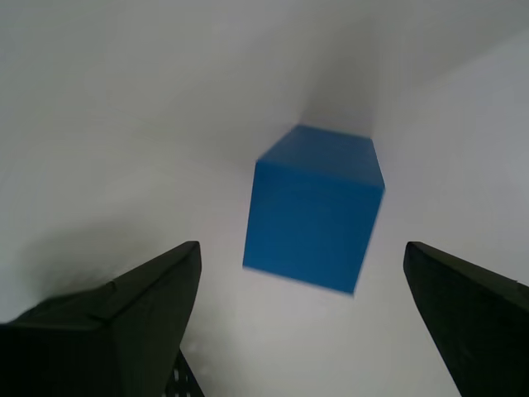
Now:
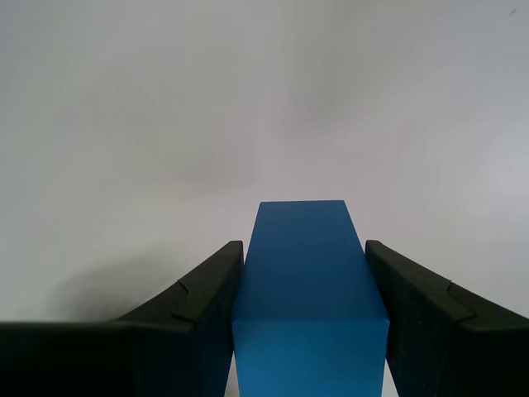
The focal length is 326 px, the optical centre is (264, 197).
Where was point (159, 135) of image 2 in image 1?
[134, 87]
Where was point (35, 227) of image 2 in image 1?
[6, 192]
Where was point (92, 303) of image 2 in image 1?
[68, 280]
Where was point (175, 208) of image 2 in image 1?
[154, 178]
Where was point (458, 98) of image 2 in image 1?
out of view
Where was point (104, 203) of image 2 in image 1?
[76, 168]
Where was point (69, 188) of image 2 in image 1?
[39, 150]
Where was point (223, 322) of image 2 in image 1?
on the gripper
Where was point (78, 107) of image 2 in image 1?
[44, 52]
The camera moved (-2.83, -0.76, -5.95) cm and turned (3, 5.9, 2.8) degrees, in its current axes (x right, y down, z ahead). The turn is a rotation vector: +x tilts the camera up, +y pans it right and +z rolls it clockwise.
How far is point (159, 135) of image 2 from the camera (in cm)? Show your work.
In image 1: (134, 87)
Lens distortion: small
With the camera's turn undone = (134, 87) rotated by (-3, -5.9, -2.8) degrees = (91, 108)
Shift in x = 91 - 159 = -68 px
Pixels from centre = 91 - 264 = -173 px
Depth = (focal length * move right - pixels from centre * move ahead) / shift = (326 * (-2.83) - (-173) * (-5.95)) / (-68) = (-922.58 - 1029.35) / (-68) = -1951.93 / (-68) = 28.7 cm
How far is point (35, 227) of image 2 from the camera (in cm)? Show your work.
In image 1: (6, 192)
Lens distortion: small
With the camera's turn undone = (6, 192) rotated by (-3, -5.9, -2.8) degrees = (-54, 224)
Shift in x = -54 - 35 = -89 px
Pixels from centre = -54 - 264 = -318 px
Depth = (focal length * move right - pixels from centre * move ahead) / shift = (326 * (-2.83) - (-318) * (-5.95)) / (-89) = (-922.58 - 1892.1) / (-89) = -2814.68 / (-89) = 31.6 cm
